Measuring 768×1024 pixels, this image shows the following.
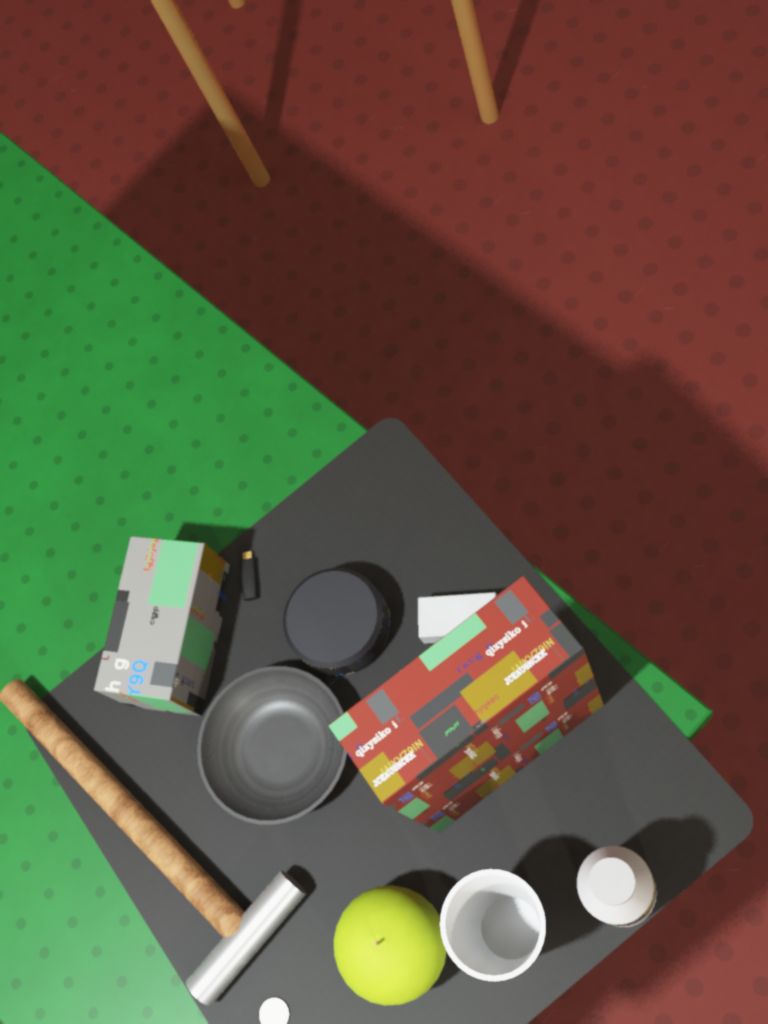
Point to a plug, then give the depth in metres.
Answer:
(249,577), 1.068 metres

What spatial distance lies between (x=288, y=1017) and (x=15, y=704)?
13.70 inches

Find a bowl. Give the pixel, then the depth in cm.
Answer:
[271,745], 101.7 cm

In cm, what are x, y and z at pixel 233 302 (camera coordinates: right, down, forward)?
(-23.6, -32.9, 194.4)

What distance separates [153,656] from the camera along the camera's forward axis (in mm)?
995

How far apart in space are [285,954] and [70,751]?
0.245 meters

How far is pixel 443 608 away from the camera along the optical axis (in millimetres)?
1003

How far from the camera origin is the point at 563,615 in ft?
3.285

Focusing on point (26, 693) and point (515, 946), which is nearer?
point (515, 946)

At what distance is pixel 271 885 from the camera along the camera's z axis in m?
0.959

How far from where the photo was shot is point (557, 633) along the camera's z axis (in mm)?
799

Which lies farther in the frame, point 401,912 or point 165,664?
point 165,664

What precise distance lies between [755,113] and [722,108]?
0.161 ft

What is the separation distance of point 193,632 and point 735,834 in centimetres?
45.0

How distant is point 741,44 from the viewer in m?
1.888

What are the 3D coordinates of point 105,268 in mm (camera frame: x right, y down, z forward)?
(-276, -242, 1228)

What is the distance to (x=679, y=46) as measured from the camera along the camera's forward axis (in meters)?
1.913

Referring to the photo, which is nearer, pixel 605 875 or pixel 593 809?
pixel 605 875

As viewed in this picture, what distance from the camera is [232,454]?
44.24 inches
